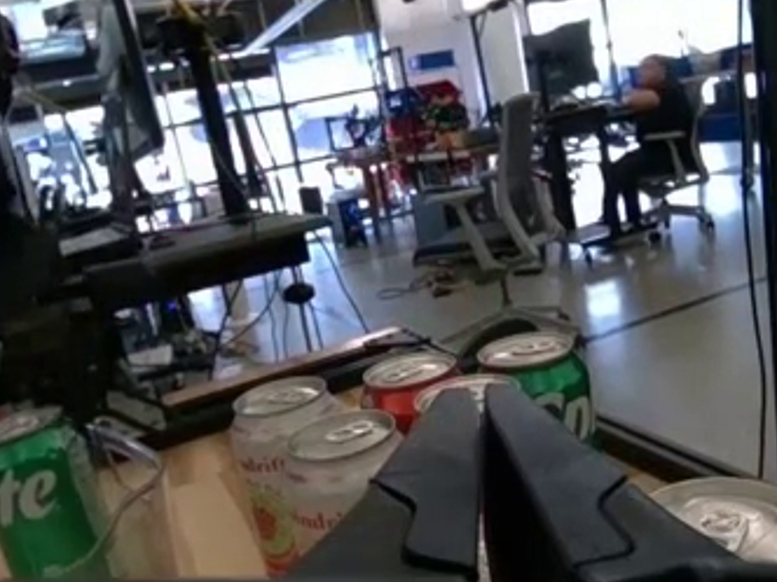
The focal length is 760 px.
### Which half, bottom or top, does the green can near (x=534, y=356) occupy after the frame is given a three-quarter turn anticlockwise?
bottom

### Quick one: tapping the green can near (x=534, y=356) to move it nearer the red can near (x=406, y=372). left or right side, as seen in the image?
right

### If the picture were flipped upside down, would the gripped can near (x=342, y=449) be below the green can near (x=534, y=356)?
no

